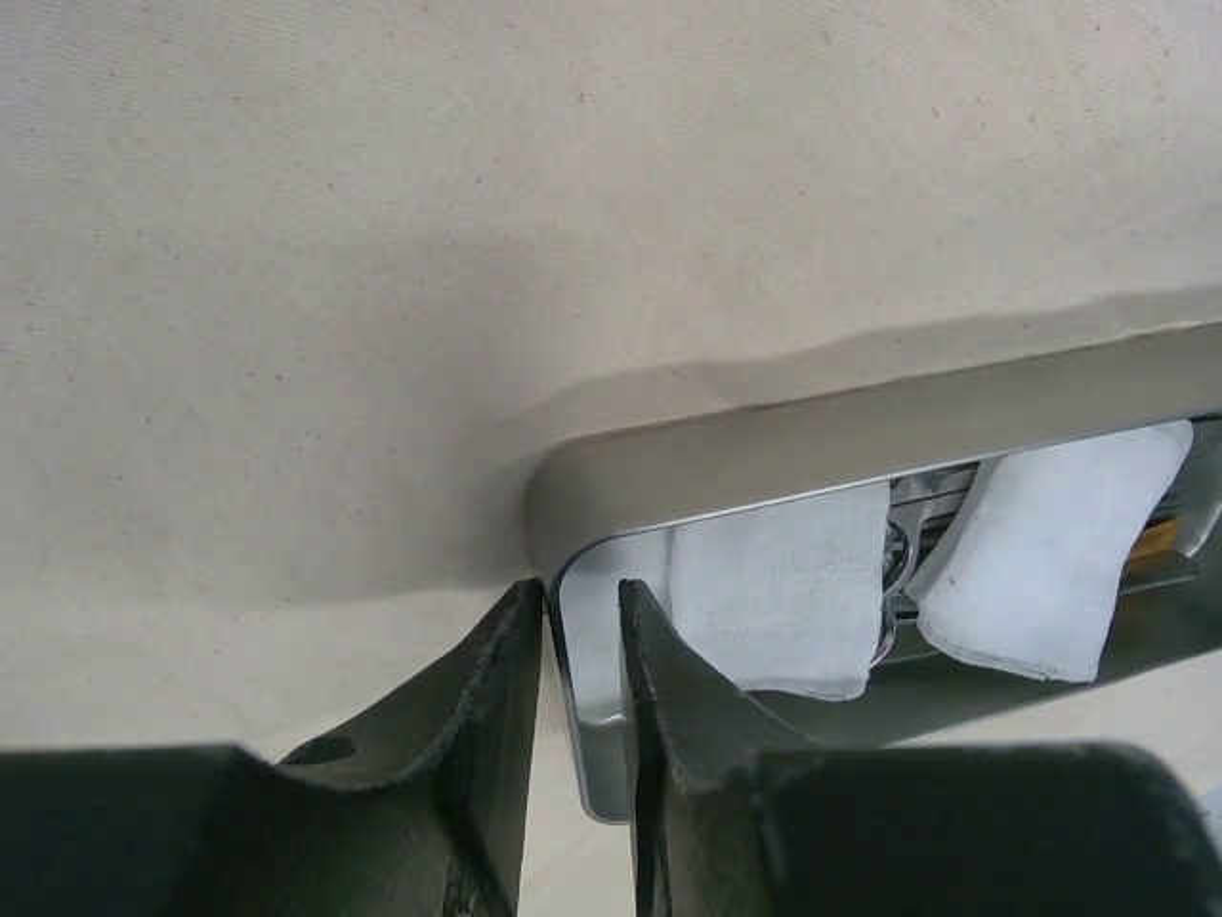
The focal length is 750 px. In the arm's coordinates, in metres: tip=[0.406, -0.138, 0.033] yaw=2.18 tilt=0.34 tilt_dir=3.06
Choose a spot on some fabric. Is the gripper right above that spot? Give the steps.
Fabric: at (1016, 591)
Where the gripper would land: (577, 571)
Gap right in the image: about 0.103 m
Gap up in the image: about -0.018 m
Image right, in the arm's axes = (cos(yaw), sin(yaw)) = (cos(2.18), sin(2.18)) = (-0.572, 0.820)
Image up, in the arm's axes = (-sin(yaw), cos(yaw)) = (-0.820, -0.572)
Move = gap right * image right + gap up * image up = 0.103 * (-0.572, 0.820) + (-0.018) * (-0.820, -0.572) = (-0.044, 0.095) m
New position = tip + move = (0.406, -0.138) + (-0.044, 0.095) = (0.362, -0.043) m
Distance to move = sqrt((-0.044)^2 + 0.095^2) = 0.105 m
Lined up (within 0.02 m)? 0.105 >= 0.02, so no
